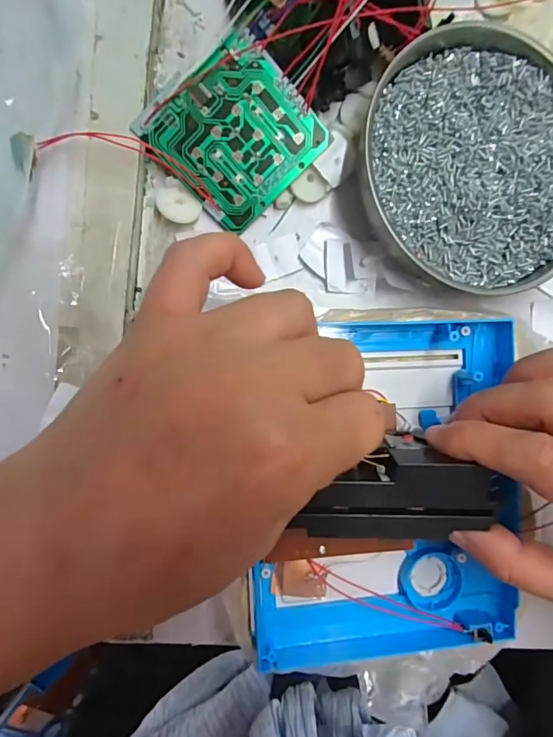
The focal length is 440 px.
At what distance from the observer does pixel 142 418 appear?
0.378 ft

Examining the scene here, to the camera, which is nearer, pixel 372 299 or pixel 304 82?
pixel 304 82

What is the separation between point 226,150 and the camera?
224mm

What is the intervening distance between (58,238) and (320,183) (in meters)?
0.138

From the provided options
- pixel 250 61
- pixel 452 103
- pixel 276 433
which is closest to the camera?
pixel 276 433

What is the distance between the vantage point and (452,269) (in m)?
0.248

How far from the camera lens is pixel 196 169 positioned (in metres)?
0.225

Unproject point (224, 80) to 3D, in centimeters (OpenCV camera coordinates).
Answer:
(-2.6, -14.1, 21.4)

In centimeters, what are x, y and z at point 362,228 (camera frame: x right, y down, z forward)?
(4.9, -7.9, 24.8)

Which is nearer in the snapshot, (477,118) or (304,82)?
(304,82)

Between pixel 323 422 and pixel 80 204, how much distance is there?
177 millimetres

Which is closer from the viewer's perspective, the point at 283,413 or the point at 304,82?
the point at 283,413

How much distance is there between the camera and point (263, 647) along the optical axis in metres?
0.209

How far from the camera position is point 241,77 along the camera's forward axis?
215 mm

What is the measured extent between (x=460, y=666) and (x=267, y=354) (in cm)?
20.9

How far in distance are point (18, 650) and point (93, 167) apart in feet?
0.667

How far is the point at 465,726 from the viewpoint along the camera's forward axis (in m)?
0.296

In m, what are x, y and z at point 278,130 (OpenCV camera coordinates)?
(0.001, -0.121, 0.223)

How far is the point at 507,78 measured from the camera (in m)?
0.239

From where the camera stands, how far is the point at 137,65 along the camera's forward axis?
0.720ft

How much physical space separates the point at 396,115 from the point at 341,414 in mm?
188

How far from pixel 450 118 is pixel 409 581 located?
25.0cm

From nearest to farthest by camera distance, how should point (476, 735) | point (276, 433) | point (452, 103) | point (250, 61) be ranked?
point (276, 433) → point (250, 61) → point (452, 103) → point (476, 735)
